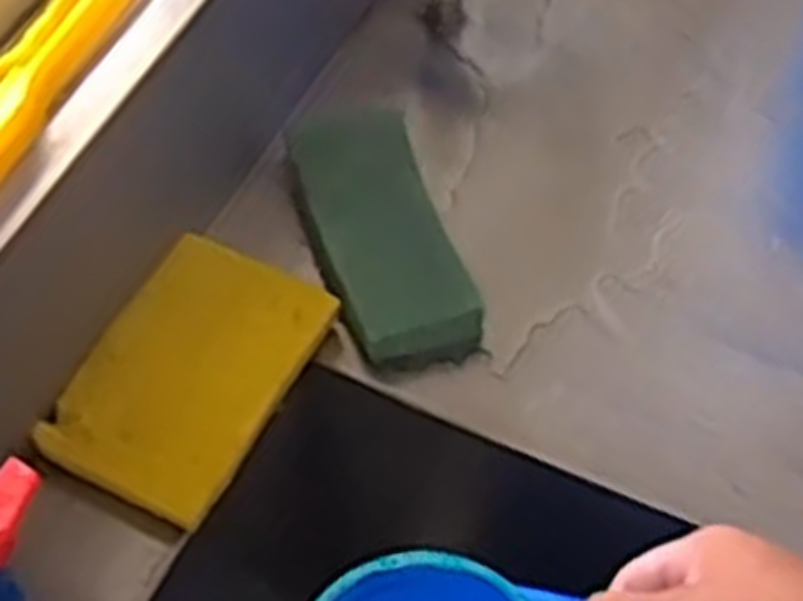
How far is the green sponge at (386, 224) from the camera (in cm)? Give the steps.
Edge pixels: (326, 115), (436, 364)
Real span ≈ 15.1 cm
Apparent span = √((436 - 326)² + (364 - 115)²) = 272 px
Focal length ≈ 1390 px
Distance from the camera = focal length · real span / apparent span = 1390 · 15.1 / 272 = 77.2 cm
